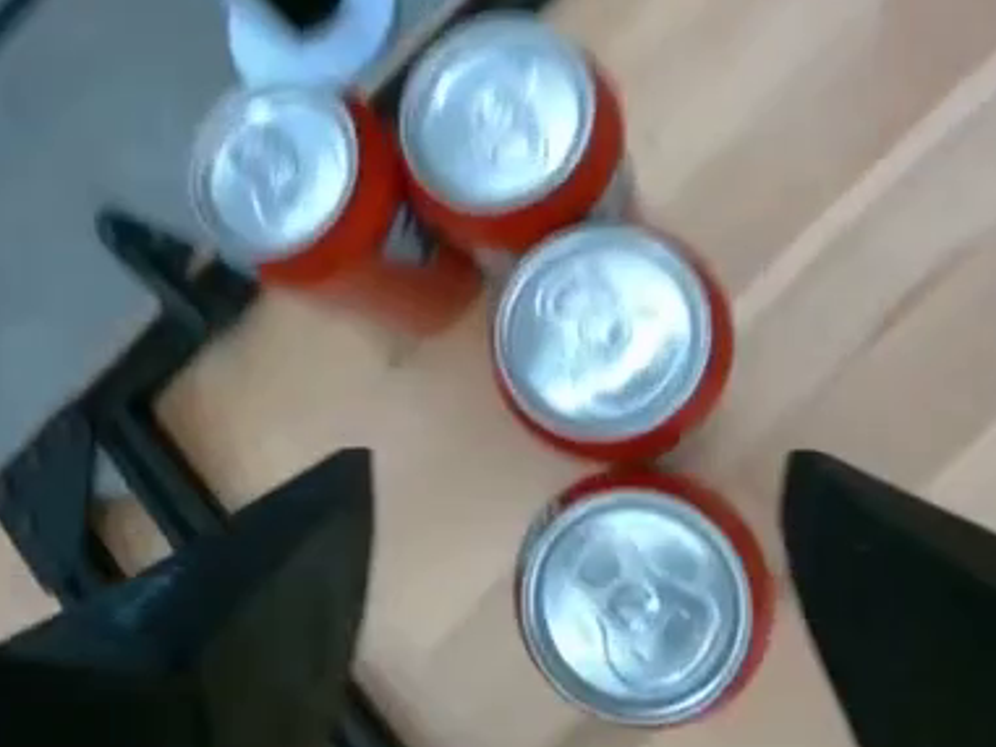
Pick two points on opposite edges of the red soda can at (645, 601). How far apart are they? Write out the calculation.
Physical size: about 5.9 cm
Edges: (645, 471), (645, 724)
Size in the image = 724 - 471 = 253 px
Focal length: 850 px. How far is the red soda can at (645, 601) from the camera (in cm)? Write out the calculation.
Depth = focal length * physical size / size in the image = 850 * 5.9 / 253 = 19.8 cm
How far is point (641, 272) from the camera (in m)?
0.216
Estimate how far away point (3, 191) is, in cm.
152.2
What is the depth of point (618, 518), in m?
0.207
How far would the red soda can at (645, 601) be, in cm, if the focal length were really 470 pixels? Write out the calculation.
Depth = focal length * physical size / size in the image = 470 * 5.9 / 253 = 11.0 cm
